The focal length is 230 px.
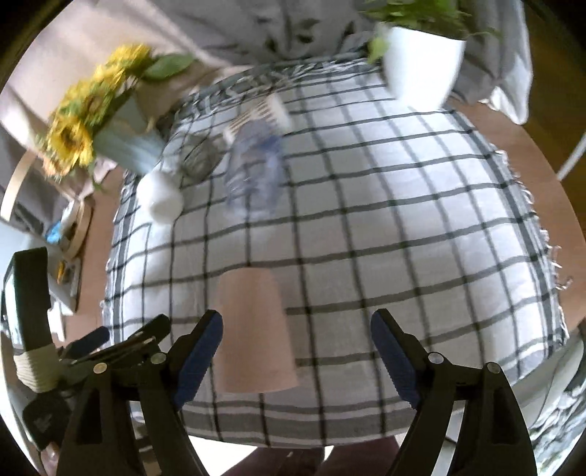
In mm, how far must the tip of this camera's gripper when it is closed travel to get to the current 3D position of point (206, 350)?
60

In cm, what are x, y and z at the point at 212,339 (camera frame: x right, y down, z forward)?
(-3.9, 4.1, 9.5)

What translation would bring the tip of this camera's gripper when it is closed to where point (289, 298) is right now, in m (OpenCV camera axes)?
(-0.008, 0.013, 0.103)

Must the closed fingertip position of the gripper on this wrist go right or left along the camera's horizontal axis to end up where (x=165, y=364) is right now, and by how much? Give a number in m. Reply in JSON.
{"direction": "left", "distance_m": 0.049}

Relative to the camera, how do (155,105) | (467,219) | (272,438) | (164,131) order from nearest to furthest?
(272,438) < (467,219) < (155,105) < (164,131)

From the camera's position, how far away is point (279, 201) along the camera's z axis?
277 millimetres

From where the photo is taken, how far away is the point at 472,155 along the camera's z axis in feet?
0.782

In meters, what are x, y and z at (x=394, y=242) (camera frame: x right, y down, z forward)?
(0.106, -0.009, 0.227)

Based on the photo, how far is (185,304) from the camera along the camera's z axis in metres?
0.257

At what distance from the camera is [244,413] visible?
19.6 cm

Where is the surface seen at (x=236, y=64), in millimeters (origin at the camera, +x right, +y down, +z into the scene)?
(-140, -436, 379)

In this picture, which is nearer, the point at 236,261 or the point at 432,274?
the point at 432,274

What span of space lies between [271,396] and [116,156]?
47.6 cm

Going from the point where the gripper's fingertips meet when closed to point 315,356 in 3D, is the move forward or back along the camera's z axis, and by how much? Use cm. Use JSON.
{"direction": "forward", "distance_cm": 7.6}

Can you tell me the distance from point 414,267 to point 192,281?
0.863 ft

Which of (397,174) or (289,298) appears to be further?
(397,174)

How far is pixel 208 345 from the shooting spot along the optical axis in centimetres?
9.0

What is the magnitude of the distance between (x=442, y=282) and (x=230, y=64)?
0.587 m

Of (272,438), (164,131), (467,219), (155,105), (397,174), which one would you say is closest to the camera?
(272,438)

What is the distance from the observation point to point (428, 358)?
6.4 cm

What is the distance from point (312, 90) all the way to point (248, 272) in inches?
14.41

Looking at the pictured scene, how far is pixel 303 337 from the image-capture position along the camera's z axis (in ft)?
0.705

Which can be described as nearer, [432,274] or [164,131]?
[432,274]

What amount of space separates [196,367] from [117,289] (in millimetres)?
348

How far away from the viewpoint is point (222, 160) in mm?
333

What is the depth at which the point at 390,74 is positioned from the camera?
267mm

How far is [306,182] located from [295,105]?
19.0 centimetres
